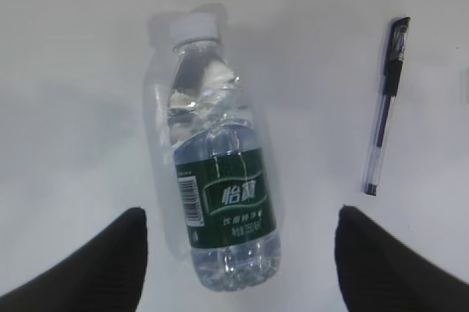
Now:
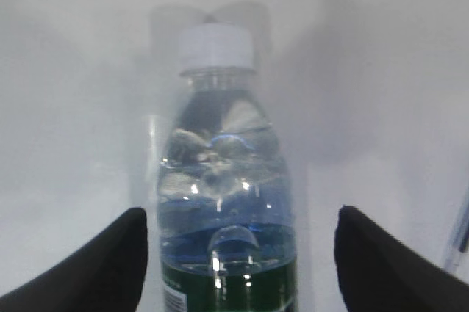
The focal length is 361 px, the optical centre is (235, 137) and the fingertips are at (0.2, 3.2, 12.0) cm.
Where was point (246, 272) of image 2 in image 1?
[230, 153]
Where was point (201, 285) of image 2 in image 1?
[203, 166]
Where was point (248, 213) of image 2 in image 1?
[226, 120]
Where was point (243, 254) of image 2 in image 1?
[226, 143]
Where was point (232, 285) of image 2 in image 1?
[222, 162]
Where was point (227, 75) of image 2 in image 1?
[202, 44]
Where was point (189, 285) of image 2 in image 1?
[195, 169]
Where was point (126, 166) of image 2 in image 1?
[142, 122]
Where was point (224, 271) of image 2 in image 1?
[216, 154]
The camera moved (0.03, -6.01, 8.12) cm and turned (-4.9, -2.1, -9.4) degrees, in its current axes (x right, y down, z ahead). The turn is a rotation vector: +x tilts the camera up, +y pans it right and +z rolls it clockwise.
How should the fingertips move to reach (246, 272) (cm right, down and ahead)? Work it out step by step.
In image 1: (230, 153)
Lens distortion: small
With the camera's turn undone = (230, 153) rotated by (4.9, 2.1, 9.4) degrees = (243, 122)
Parallax in y = 122 - 272 = -150 px
Pixels from centre = 122 - 137 = -15 px
Depth = (focal length * move down - pixels from centre * move ahead) / parallax = (361 * (-6.01) - (-15) * 8.12) / (-150) = (-2169.61 - (-121.8)) / (-150) = -2047.81 / (-150) = 13.7 cm
Right of the camera = (x - centre x) * depth / focal length = (246 - 235) * 13.7 / 361 = 0.4 cm
Down from the camera = (y - centre y) * depth / focal length = (272 - 137) * 13.7 / 361 = 5.1 cm
From the fingertips = (right, down, depth) - fingertips = (0.4, 5.1, 13.7) - (0.2, 3.2, 12.0) = (0.2, 1.9, 1.7) cm
Between the fingers? no
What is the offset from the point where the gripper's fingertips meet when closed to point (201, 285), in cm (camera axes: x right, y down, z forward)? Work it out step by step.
In image 1: (203, 166)
Lens distortion: small
With the camera's turn undone = (203, 166) rotated by (4.9, 2.1, 9.4) degrees = (215, 131)
Parallax in y = 131 - 285 = -154 px
Pixels from centre = 131 - 137 = -6 px
Depth = (focal length * move down - pixels from centre * move ahead) / parallax = (361 * (-6.01) - (-6) * 8.12) / (-154) = (-2169.61 - (-48.72)) / (-154) = -2120.89 / (-154) = 13.8 cm
Right of the camera = (x - centre x) * depth / focal length = (201 - 235) * 13.8 / 361 = -1.3 cm
Down from the camera = (y - centre y) * depth / focal length = (285 - 137) * 13.8 / 361 = 5.7 cm
From the fingertips = (right, down, depth) - fingertips = (-1.3, 5.7, 13.8) - (0.2, 3.2, 12.0) = (-1.5, 2.5, 1.8) cm
Between the fingers? no
